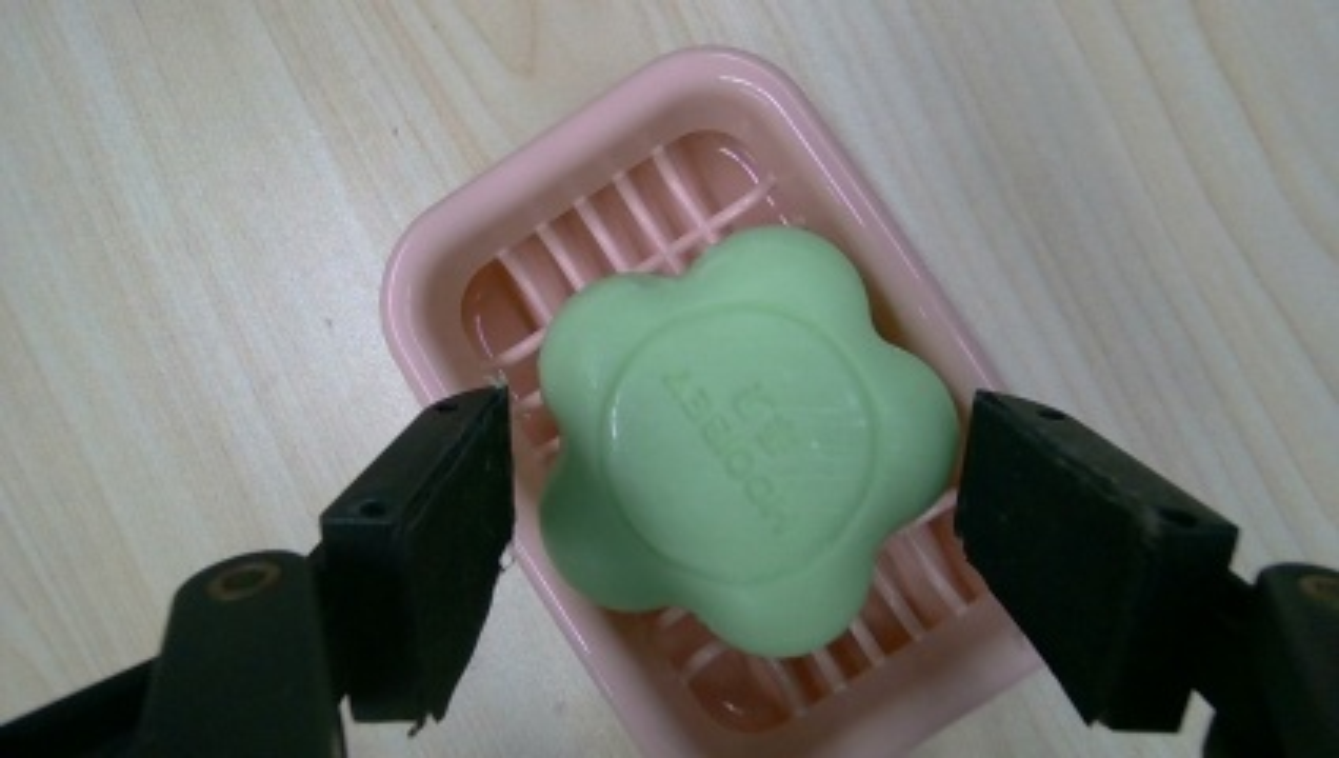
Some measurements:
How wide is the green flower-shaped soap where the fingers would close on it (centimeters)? 5.7
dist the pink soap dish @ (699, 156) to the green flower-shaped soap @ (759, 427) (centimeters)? 5.5
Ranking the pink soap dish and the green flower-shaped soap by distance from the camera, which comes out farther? pink soap dish
